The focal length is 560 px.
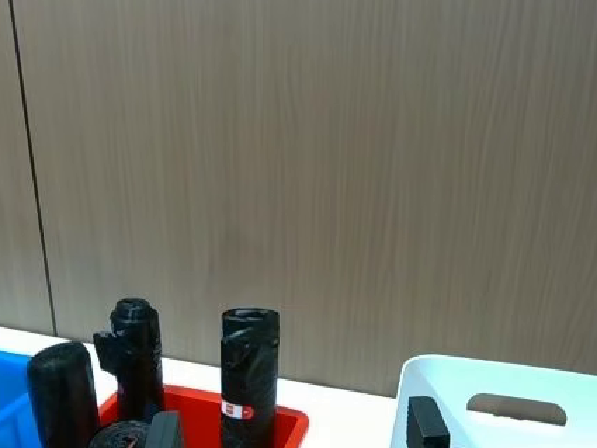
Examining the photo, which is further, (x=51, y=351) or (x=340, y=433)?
(x=340, y=433)

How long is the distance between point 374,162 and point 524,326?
0.218m

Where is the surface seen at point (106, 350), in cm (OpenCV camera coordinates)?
(-15.5, 10.2, 43.5)

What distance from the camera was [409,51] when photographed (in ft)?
1.672

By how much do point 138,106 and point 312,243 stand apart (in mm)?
242

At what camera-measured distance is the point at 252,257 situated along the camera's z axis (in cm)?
61.1

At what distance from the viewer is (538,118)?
1.611 feet

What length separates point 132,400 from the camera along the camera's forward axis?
44.6cm

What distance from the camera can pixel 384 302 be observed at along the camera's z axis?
581 millimetres

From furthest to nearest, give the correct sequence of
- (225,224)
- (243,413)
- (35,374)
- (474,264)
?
(225,224), (474,264), (243,413), (35,374)

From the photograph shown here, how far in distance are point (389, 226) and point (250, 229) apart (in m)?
0.150

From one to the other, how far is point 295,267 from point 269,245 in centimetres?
3.8

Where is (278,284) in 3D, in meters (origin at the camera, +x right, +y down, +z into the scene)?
(-0.022, 0.067, 0.611)

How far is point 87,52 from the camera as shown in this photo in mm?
604

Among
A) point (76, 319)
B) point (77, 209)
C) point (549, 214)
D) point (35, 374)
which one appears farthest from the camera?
point (76, 319)

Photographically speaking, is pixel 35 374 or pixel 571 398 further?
pixel 571 398

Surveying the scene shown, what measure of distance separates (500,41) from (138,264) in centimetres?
45.2

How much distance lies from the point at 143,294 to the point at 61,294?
12.2cm

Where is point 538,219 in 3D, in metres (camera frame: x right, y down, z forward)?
(0.220, -0.004, 0.513)

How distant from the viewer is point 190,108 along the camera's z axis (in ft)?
1.928

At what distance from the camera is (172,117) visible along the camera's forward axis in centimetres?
59.6

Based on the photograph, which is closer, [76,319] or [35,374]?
[35,374]

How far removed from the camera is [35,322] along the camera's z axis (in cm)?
72.2
